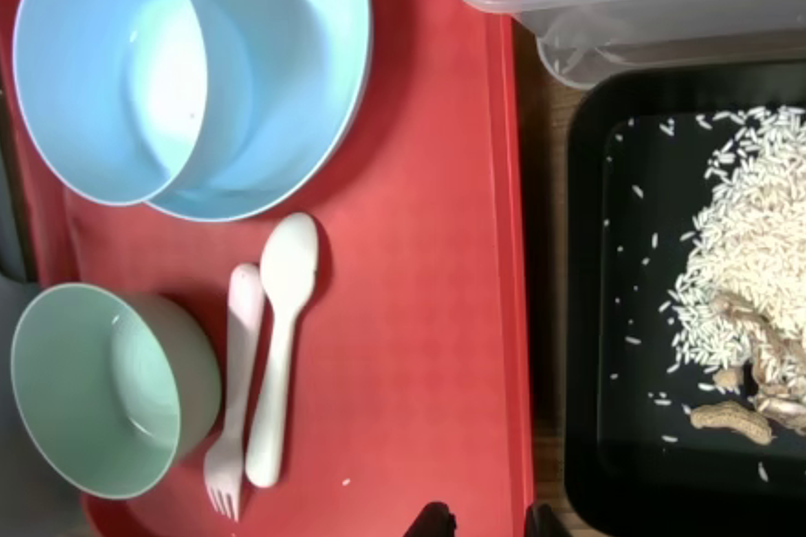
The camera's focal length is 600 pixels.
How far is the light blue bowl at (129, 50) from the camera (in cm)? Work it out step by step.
Physical size ~ 11.5 cm
Edges: (19, 94), (250, 94)
Apparent size = 250 - 19 = 231 px
Distance from the camera = focal length * physical size / apparent size = 600 * 11.5 / 231 = 29.9 cm
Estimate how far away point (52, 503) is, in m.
0.377
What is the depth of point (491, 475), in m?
0.302
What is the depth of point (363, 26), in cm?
26.2
